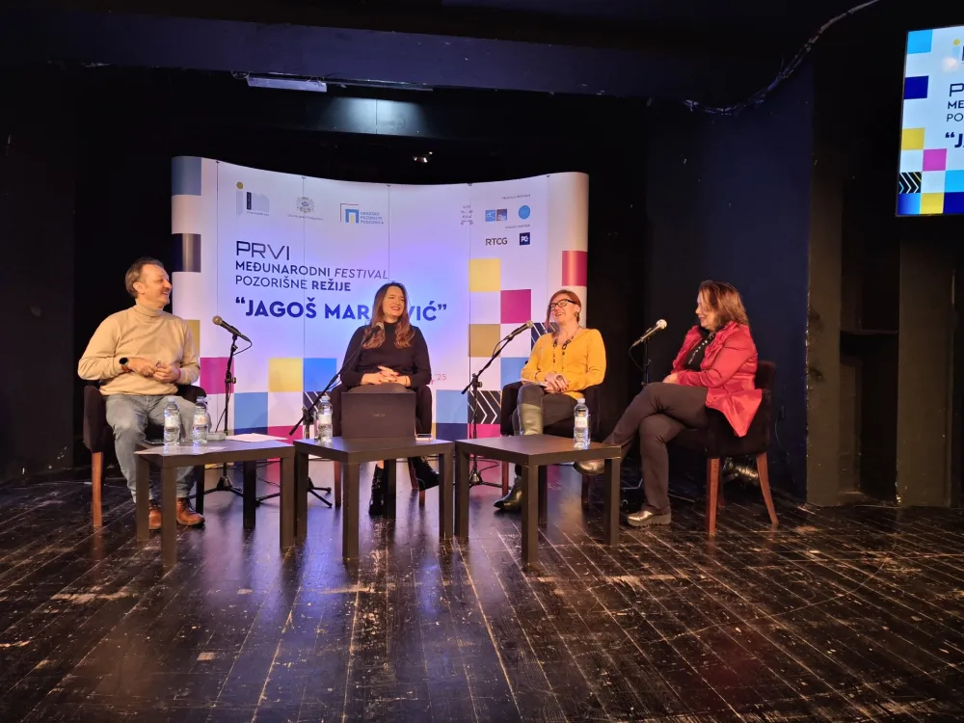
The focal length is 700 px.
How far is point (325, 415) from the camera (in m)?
3.252
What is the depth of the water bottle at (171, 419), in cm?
318.0
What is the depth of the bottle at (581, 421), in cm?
308.5
